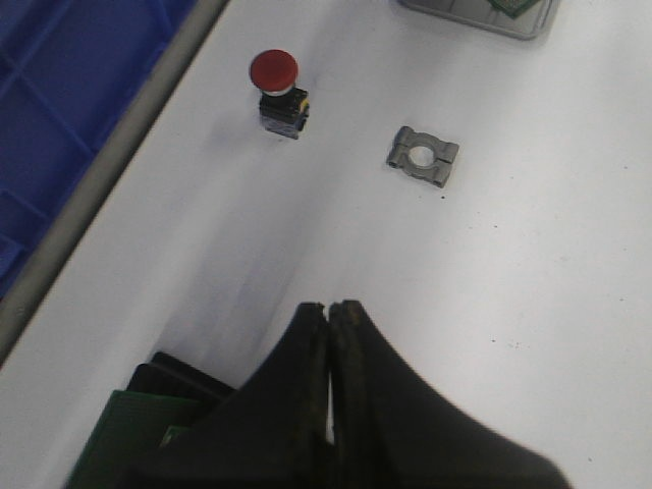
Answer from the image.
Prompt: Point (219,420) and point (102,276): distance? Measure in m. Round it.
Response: 0.39

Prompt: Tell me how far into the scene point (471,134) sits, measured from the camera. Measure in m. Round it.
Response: 0.44

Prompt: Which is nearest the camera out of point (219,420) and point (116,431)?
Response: point (219,420)

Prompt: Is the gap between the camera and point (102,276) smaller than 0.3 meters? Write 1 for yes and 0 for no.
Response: 0

